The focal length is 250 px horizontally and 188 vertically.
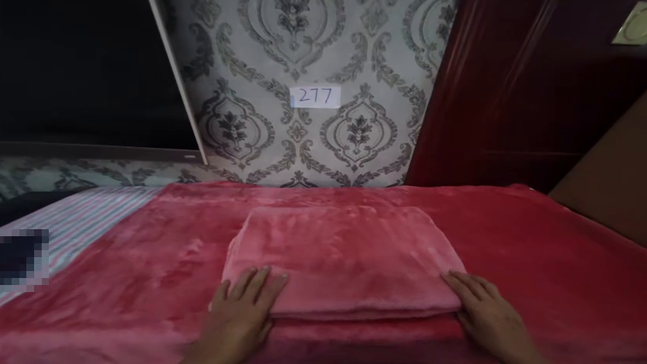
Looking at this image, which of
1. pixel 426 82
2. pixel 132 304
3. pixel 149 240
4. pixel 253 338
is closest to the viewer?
pixel 253 338

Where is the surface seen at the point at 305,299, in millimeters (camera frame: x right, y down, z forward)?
(-25, 219, 330)

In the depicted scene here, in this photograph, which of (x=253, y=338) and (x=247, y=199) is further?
(x=247, y=199)

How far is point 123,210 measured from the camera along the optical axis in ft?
2.127

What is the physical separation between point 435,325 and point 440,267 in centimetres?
11.8

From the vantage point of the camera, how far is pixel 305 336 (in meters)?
0.323

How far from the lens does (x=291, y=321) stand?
322mm

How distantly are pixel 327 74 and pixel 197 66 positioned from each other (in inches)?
11.93

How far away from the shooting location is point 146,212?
63.2 centimetres

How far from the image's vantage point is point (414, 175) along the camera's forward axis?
799 millimetres

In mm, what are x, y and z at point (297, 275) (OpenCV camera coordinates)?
(-40, 193, 371)

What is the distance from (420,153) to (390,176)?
13.4 centimetres

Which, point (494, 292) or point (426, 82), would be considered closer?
point (494, 292)

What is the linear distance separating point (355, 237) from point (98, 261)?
48.4cm

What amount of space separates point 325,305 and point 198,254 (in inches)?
11.58

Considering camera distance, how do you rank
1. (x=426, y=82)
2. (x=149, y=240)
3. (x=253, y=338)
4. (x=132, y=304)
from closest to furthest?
(x=253, y=338), (x=132, y=304), (x=149, y=240), (x=426, y=82)

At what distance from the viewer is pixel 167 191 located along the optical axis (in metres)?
0.751

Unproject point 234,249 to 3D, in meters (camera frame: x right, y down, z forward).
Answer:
(-0.157, 0.158, 0.432)

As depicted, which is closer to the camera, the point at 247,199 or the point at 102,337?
the point at 102,337

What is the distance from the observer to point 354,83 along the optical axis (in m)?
0.658

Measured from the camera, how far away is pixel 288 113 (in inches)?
27.50

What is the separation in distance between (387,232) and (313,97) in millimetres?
479

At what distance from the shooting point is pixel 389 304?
0.330 meters
